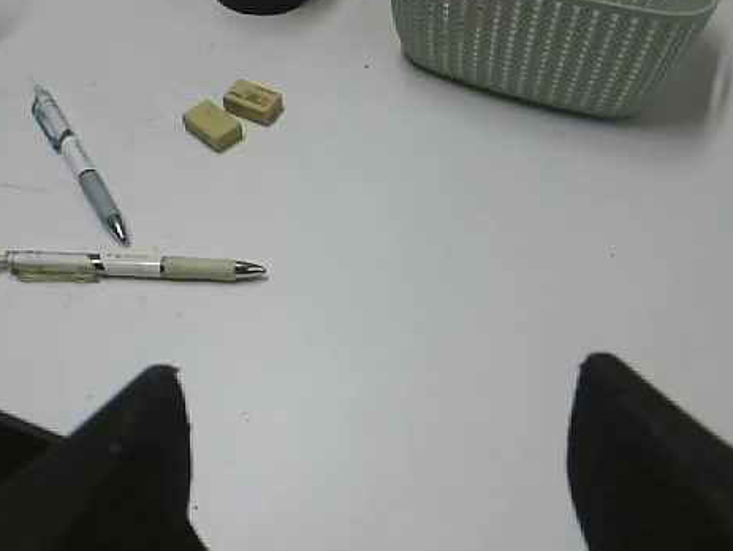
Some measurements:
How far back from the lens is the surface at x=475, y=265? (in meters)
0.432
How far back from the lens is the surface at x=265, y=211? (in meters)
0.453
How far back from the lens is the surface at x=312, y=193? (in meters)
0.463
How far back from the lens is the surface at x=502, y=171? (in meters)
0.476
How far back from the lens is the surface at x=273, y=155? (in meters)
0.481
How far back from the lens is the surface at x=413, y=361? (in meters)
0.395
